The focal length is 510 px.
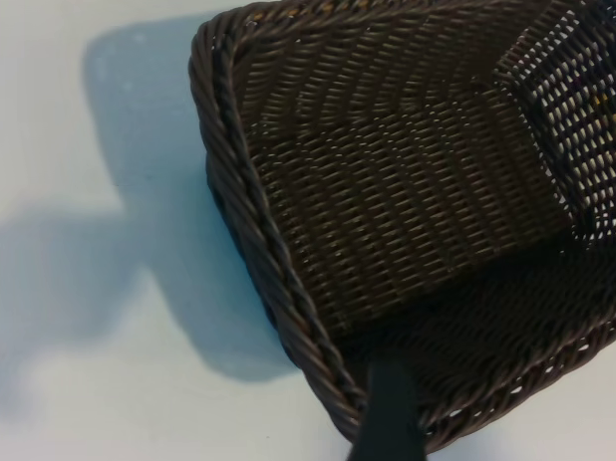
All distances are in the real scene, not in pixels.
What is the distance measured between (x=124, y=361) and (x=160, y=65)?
0.636 ft

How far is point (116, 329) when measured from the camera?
30.5cm

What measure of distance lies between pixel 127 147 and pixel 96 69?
2.19 inches

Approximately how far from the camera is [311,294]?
33.4 cm

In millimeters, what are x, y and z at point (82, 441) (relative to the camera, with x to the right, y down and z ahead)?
(-122, 114, 286)

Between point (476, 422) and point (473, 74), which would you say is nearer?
point (476, 422)

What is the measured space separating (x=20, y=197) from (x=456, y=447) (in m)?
0.310

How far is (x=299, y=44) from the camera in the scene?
28.6 cm

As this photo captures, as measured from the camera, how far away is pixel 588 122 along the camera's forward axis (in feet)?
1.251

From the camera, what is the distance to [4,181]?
0.983 feet

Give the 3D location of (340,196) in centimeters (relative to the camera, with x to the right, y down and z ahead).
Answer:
(2.2, -2.3, 35.4)

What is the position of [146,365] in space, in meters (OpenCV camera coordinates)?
(-0.094, 0.079, 0.306)

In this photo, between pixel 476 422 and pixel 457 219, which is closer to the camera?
pixel 476 422

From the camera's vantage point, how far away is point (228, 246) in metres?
0.341

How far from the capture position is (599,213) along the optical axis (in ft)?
1.271

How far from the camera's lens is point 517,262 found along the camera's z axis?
371 millimetres

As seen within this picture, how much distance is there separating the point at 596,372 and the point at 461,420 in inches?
8.71

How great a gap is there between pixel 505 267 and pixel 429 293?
63mm

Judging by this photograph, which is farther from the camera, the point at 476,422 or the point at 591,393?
the point at 591,393

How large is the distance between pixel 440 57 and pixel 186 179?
0.634ft

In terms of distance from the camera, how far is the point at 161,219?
0.329 m
